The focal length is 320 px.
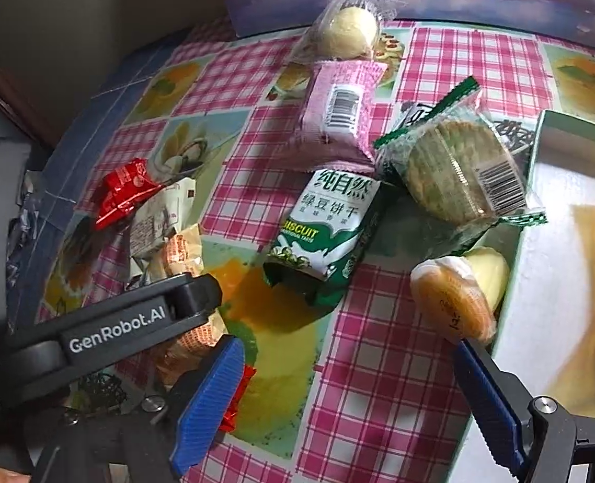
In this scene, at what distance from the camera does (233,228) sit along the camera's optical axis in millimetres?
221

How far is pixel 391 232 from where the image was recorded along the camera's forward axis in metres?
0.176

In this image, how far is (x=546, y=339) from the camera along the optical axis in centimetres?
11.7

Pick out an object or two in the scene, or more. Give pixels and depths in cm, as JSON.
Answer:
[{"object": "pink packet", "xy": [340, 107], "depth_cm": 18.3}, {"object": "green biscuit packet", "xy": [324, 233], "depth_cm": 16.2}, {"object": "small round cake", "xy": [455, 301], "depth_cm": 11.9}, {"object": "round biscuit pack", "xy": [460, 171], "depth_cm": 12.6}]

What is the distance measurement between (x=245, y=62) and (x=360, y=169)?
23.5 centimetres

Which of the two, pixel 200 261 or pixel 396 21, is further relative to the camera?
pixel 396 21

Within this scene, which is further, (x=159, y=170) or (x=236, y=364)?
(x=159, y=170)

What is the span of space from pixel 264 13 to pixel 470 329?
39.1 cm

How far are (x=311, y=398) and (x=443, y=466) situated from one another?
7.7 cm

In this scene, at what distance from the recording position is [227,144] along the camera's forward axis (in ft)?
0.863

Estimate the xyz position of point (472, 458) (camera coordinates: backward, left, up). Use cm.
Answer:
(-10.9, -7.9, -10.3)

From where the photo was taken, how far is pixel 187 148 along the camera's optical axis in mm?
286

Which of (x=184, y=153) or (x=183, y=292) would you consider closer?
(x=183, y=292)

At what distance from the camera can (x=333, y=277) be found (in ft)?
0.507

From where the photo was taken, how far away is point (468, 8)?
0.711 ft

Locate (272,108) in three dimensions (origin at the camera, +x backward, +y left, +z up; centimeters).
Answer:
(-25.9, 2.4, 11.3)

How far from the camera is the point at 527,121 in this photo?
0.168m

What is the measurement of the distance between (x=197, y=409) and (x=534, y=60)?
1.057ft
